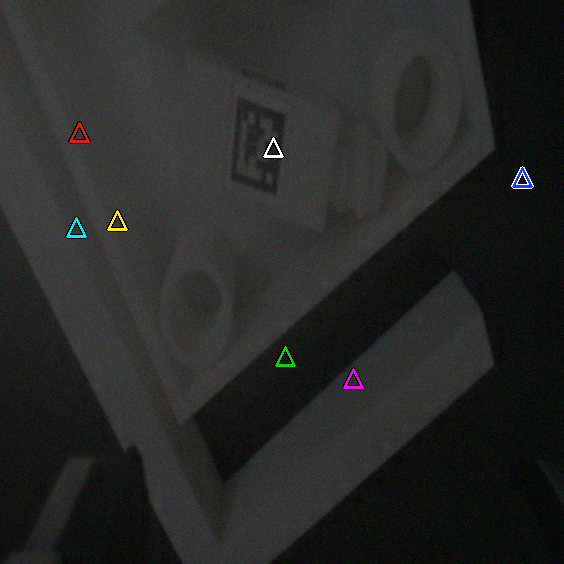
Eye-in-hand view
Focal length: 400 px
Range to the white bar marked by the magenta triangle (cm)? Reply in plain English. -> Maybe 23 centimeters.
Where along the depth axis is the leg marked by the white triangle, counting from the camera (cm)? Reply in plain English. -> Somewhere near 17 centimeters.
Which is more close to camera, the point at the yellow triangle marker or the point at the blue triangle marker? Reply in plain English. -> The point at the yellow triangle marker is nearer.
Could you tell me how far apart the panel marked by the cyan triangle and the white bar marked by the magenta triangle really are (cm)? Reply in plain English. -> I'd say 15 centimeters.
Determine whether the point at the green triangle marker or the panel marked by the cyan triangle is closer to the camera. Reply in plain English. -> Going with the panel marked by the cyan triangle.
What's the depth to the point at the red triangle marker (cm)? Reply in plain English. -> Close to 17 centimeters.
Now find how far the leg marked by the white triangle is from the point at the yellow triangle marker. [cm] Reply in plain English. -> ~8 centimeters
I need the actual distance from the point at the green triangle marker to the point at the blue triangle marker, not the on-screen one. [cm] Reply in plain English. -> Straight line: 14 centimeters.
